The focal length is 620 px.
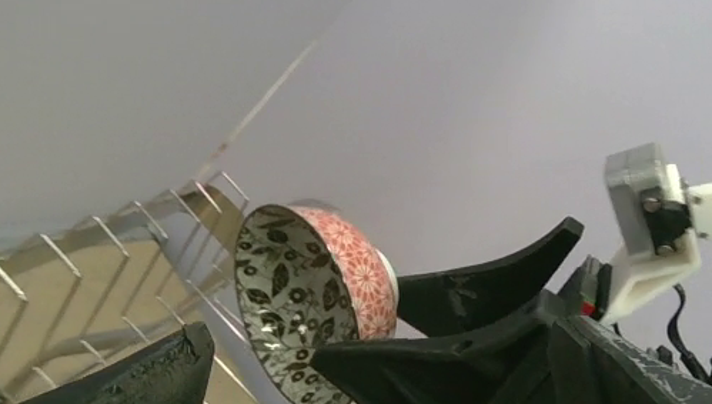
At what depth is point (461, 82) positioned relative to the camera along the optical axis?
28.37 inches

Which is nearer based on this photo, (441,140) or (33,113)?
(33,113)

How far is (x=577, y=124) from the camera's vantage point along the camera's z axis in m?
0.653

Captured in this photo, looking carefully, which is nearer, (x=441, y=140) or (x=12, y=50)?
(x=12, y=50)

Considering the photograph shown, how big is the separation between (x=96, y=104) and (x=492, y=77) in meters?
0.431

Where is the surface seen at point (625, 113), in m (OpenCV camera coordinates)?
(0.287, -0.094, 0.628)

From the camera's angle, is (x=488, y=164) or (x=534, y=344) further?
(x=488, y=164)

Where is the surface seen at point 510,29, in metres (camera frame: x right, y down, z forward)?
(0.177, -0.196, 0.691)

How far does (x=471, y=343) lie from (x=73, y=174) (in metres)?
0.630

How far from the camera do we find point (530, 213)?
679 millimetres

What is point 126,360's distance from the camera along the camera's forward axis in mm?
118

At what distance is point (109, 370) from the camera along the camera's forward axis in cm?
11.2

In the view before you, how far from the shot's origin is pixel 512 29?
68.9cm

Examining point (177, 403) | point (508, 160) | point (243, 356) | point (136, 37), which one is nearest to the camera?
point (177, 403)

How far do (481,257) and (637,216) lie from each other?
1.586ft

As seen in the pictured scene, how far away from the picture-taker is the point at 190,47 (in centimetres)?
69.1

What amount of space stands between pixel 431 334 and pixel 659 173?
0.160 metres

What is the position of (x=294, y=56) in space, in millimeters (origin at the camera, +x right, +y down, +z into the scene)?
(-77, -189, 823)

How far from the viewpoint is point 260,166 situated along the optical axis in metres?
0.868

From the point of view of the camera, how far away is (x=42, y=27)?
560 millimetres

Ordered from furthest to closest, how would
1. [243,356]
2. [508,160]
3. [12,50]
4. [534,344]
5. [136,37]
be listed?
[243,356]
[508,160]
[136,37]
[12,50]
[534,344]

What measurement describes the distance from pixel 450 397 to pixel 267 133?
0.646 m

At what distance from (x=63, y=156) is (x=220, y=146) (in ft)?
0.740
